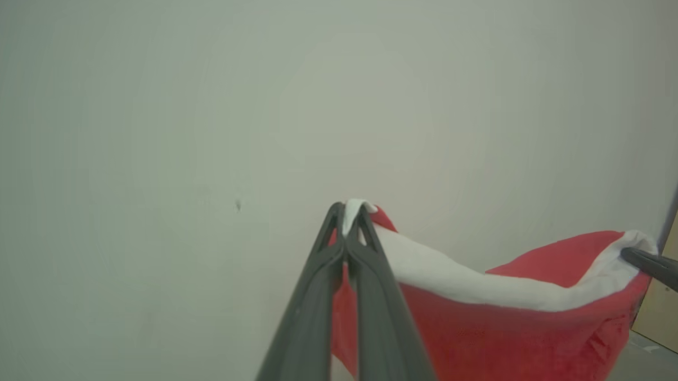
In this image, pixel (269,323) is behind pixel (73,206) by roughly 9 centimeters.
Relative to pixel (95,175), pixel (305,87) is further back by 7 centimeters.
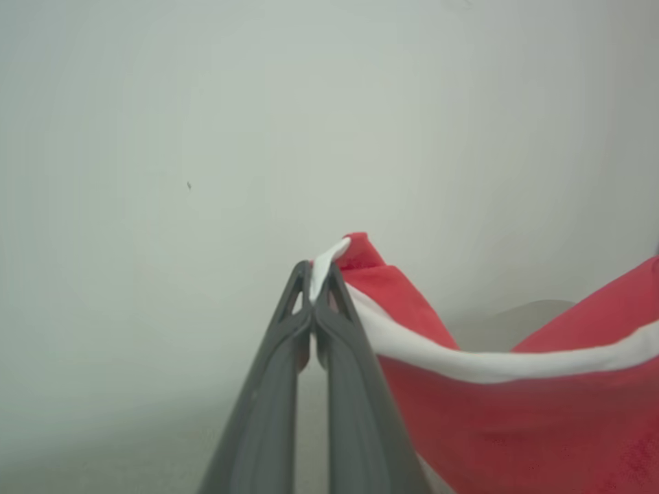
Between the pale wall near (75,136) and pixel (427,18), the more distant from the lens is pixel (427,18).
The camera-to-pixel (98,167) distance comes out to 39 centimeters.
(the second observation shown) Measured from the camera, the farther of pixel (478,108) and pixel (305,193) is pixel (478,108).
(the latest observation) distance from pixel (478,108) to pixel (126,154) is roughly 60 centimeters
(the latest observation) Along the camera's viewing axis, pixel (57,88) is 36 centimeters out.
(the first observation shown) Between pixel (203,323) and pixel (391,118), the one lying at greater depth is pixel (391,118).
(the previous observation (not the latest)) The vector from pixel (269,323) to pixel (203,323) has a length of 7 centimeters.
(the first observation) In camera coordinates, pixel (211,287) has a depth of 29 centimeters.
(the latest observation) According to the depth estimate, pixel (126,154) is 40 centimeters from the camera.
